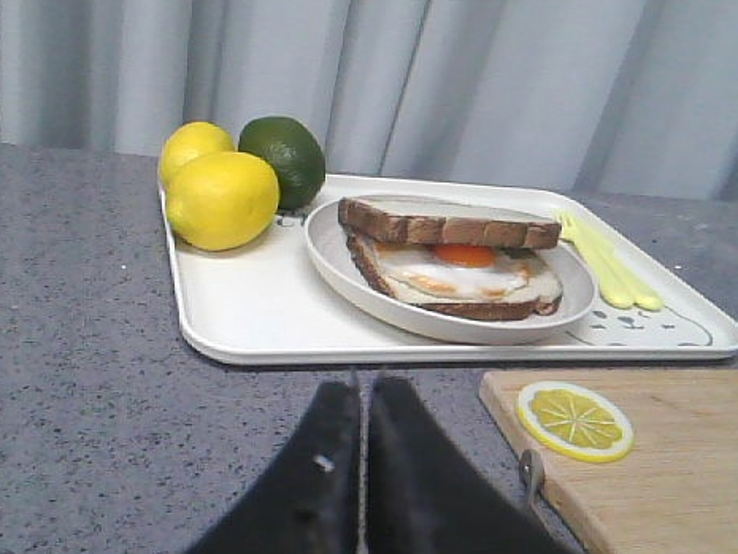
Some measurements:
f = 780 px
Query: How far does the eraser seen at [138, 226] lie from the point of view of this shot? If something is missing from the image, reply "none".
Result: none
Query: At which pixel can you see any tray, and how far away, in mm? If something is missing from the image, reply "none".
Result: [264, 321], 455 millimeters
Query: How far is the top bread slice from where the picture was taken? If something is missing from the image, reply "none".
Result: The depth is 489 millimeters.
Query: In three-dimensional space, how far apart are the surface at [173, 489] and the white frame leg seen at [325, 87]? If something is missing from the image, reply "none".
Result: none
